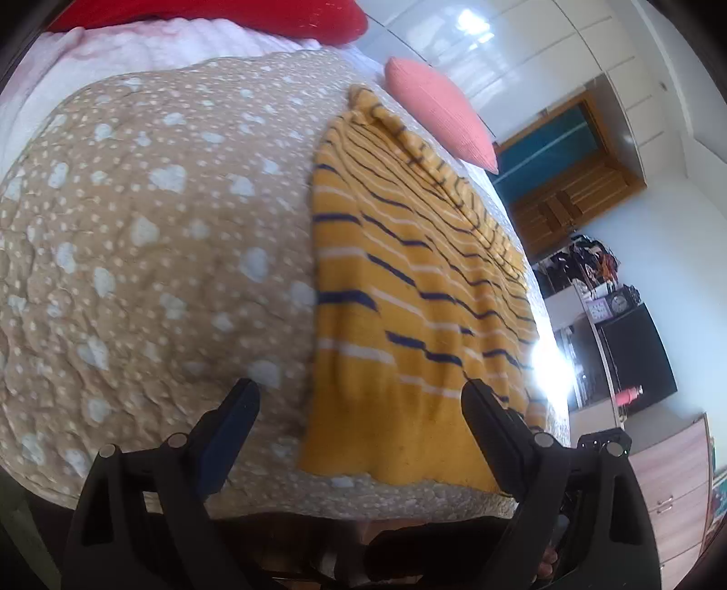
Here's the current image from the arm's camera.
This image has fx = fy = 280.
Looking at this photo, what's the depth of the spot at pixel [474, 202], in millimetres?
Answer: 434 millimetres
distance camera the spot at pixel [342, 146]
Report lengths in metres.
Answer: 0.216 metres
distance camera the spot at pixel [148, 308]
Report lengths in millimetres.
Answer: 98 millimetres
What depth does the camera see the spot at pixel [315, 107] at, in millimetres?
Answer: 240 millimetres
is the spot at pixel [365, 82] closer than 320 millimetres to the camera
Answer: No
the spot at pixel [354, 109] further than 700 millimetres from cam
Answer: No
